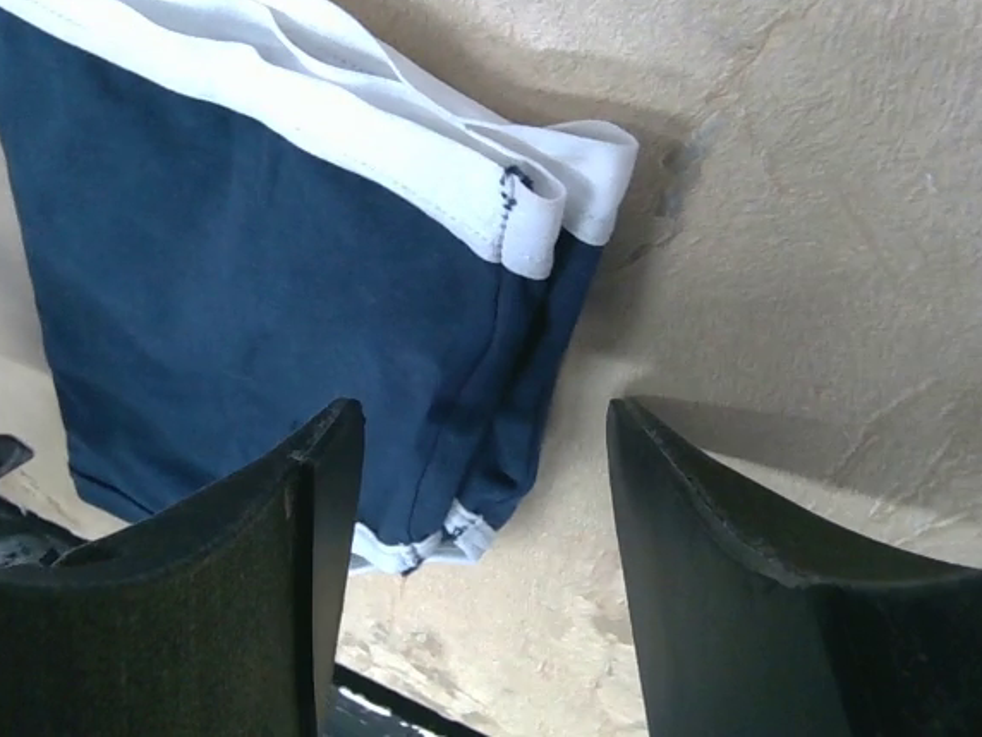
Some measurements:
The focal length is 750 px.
To reach the cloth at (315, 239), the hand has to go left.
